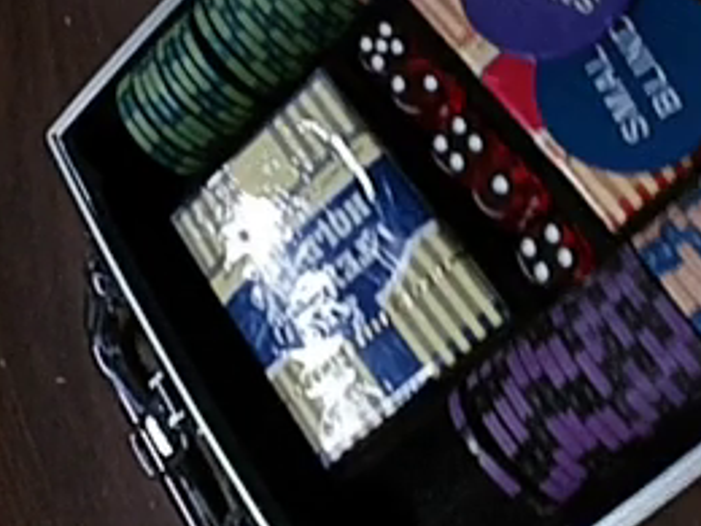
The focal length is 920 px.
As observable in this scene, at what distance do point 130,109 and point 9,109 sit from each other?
0.117 metres

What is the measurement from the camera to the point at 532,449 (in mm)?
194

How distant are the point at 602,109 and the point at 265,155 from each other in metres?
0.099

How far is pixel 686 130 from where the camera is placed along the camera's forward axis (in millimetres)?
197

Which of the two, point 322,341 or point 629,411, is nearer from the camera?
point 629,411

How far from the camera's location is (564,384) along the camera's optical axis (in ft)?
0.628

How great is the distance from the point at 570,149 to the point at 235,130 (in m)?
0.103

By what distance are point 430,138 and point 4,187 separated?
193 mm

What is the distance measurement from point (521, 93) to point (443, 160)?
29 mm

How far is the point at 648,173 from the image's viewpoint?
7.95 inches

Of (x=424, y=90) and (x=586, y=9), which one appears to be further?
(x=424, y=90)

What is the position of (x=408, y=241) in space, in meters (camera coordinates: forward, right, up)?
(0.235, 0.015, 0.006)

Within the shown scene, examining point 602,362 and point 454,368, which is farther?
point 454,368

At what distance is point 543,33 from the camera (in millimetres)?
212

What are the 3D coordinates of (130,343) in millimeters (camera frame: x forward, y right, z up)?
(291, -71, -26)

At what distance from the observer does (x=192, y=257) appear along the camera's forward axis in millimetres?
269

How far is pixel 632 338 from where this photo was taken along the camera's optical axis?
18.6 cm

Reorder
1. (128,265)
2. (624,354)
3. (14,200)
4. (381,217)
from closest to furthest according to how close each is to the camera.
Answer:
(624,354)
(381,217)
(128,265)
(14,200)

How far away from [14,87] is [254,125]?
14.6 centimetres

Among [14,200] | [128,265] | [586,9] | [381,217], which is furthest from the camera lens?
[14,200]

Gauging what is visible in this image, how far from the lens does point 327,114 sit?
252 mm

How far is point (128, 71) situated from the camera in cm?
28.4

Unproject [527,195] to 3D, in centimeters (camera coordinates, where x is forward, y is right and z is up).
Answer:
(22.8, 4.4, 1.7)
